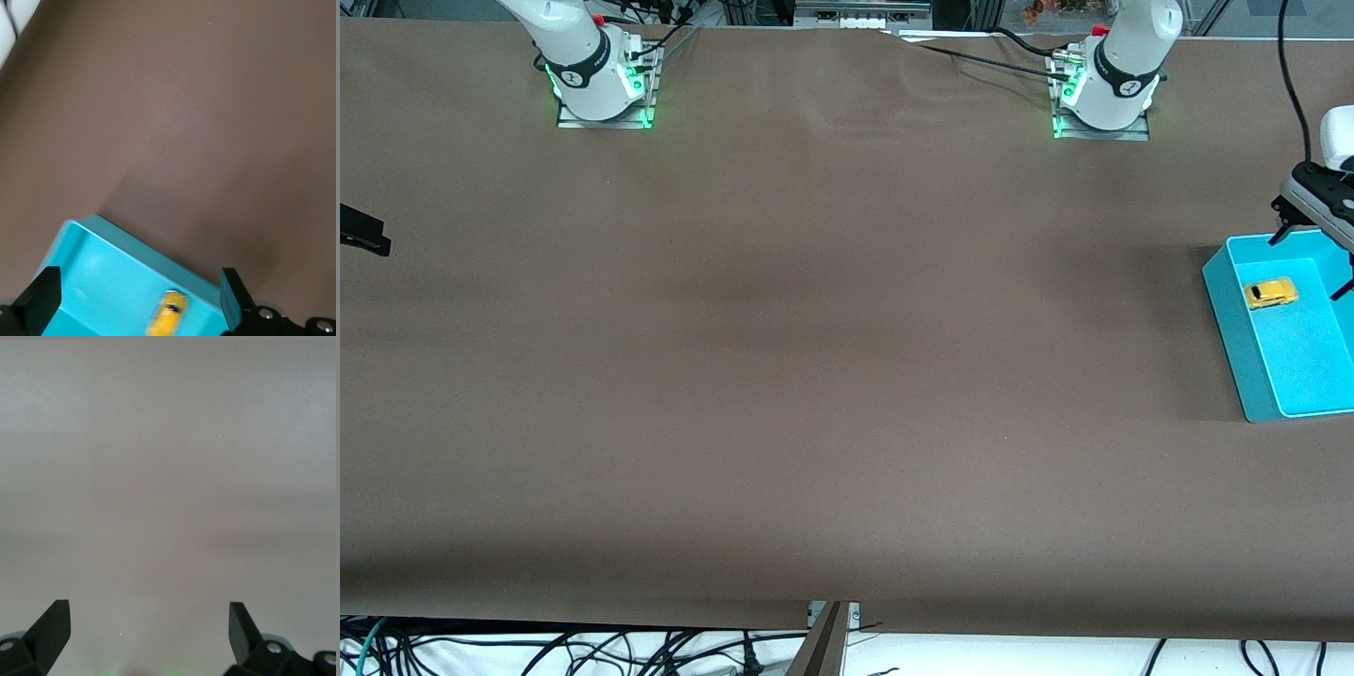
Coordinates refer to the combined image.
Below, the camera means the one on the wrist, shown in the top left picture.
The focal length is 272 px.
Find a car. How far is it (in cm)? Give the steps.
Position in the image: (169, 315)
Endpoints: (158, 311), (179, 321)
Size in pixels = sqrt((179 - 158)^2 + (321 - 311)^2) = 23 px
Real size ≈ 4.5 cm
Distance = focal length * real size / size in pixels = 272 * 4.5 / 23 = 53.2 cm
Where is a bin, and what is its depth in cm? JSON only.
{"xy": [108, 273], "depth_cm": 54.8}
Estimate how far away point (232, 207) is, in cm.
50.6
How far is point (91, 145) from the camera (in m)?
0.539
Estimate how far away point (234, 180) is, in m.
0.503
